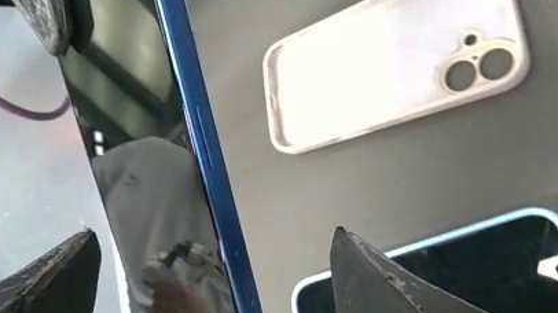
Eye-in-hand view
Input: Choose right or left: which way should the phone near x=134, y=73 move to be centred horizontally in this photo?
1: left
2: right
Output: 2: right
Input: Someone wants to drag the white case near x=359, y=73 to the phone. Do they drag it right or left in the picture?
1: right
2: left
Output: 2: left
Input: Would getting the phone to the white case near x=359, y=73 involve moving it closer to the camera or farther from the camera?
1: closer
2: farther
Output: 2: farther
